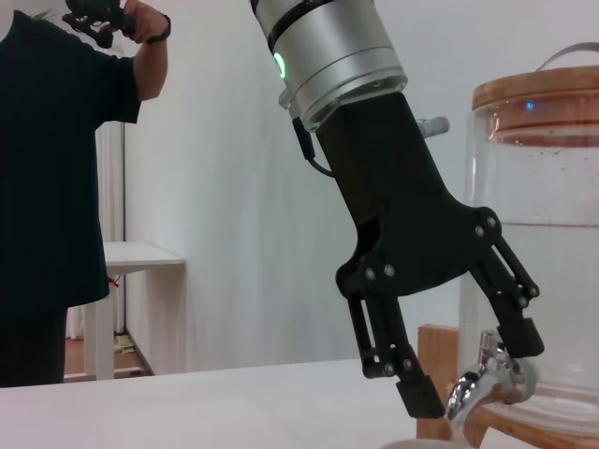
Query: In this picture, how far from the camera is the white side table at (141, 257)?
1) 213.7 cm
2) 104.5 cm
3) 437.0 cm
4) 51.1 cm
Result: 1)
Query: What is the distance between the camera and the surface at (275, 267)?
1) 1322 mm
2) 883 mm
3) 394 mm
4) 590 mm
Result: 1)
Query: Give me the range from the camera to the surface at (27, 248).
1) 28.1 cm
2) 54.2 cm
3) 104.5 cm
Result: 3)
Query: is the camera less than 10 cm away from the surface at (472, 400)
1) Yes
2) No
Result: 2)
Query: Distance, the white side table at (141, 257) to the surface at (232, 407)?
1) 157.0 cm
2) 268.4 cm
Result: 1)
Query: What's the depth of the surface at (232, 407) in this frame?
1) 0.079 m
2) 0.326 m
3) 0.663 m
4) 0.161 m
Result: 3)
